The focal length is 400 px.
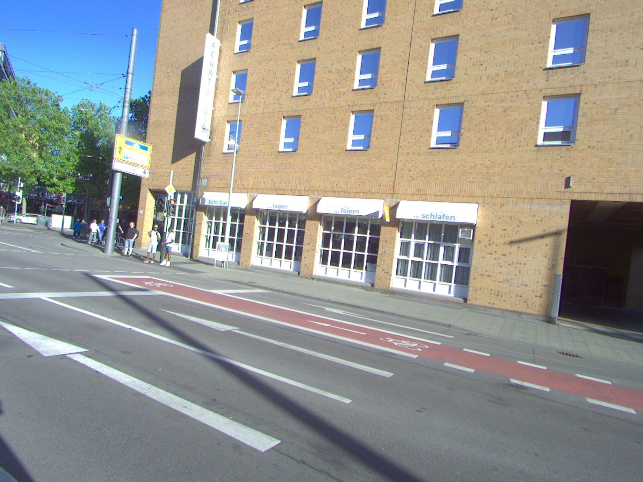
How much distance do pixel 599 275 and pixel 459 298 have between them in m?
14.8

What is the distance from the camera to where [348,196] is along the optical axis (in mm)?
18585

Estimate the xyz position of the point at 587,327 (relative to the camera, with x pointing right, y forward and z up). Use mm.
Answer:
(9179, 14214, -2910)

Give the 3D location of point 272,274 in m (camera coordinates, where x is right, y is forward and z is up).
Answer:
(-2.51, 19.95, -1.62)

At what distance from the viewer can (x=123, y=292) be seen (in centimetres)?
933

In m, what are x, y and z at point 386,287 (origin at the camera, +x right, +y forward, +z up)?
(2.83, 17.47, -1.96)

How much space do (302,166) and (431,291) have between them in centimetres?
845

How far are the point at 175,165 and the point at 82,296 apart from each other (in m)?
17.8

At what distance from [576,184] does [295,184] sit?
11.6m

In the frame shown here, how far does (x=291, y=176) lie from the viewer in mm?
20147

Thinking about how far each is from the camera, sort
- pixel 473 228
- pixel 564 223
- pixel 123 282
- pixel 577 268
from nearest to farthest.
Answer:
pixel 123 282 → pixel 564 223 → pixel 473 228 → pixel 577 268

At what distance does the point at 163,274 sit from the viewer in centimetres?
1481

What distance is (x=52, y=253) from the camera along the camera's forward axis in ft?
56.2

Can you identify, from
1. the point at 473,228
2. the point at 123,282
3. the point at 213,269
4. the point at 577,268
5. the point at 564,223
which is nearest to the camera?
the point at 123,282

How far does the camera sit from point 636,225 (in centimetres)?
1917

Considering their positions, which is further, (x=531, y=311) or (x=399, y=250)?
(x=399, y=250)

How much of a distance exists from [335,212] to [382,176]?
2.59m

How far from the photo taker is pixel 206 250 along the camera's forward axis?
22.9 metres

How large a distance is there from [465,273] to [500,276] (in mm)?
1377

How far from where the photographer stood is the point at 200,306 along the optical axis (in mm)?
9053

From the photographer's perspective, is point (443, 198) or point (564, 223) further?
point (443, 198)

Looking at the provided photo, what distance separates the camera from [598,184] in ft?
46.9
